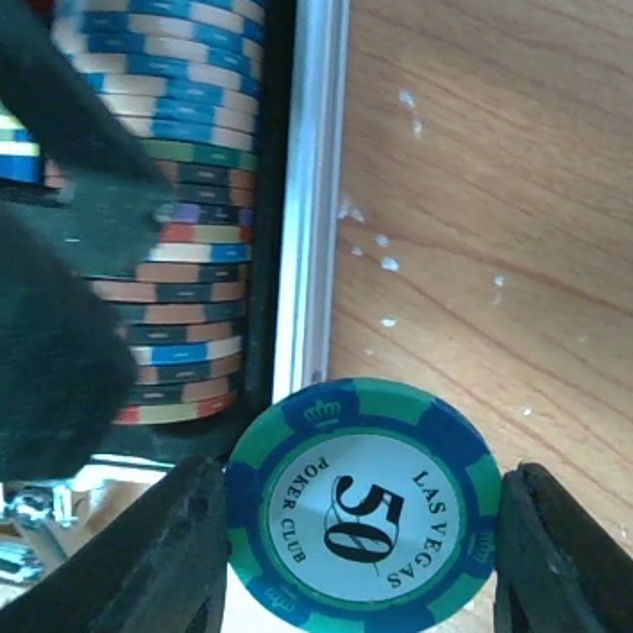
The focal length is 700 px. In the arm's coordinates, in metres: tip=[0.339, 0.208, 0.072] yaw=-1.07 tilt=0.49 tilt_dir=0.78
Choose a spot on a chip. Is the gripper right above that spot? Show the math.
Chip: pixel (362, 485)
Where the gripper would land: (369, 489)
Error right in the image ≈ 0.000 m
Error up in the image ≈ 0.001 m
Image right, in the arm's axes = (cos(yaw), sin(yaw)) = (cos(-1.07), sin(-1.07)) = (0.480, -0.877)
Image up, in the arm's axes = (-sin(yaw), cos(yaw)) = (0.877, 0.480)
Move = error right * image right + error up * image up = 0.000 * (0.480, -0.877) + 0.001 * (0.877, 0.480) = (0.001, 0.000) m
Goal = tip + move = (0.339, 0.208) + (0.001, 0.000) = (0.340, 0.208) m
Distance to move = sqrt(0.001^2 + 0.000^2) = 0.001 m
Lined up (within 0.02 m)? 0.001 < 0.02, so yes
